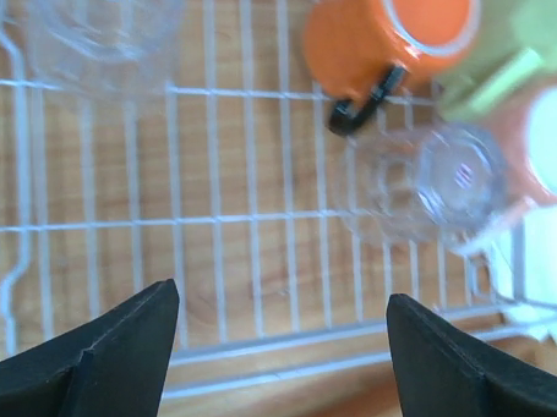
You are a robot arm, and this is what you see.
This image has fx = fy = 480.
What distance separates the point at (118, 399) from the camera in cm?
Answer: 9.7
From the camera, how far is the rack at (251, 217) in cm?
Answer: 37.2
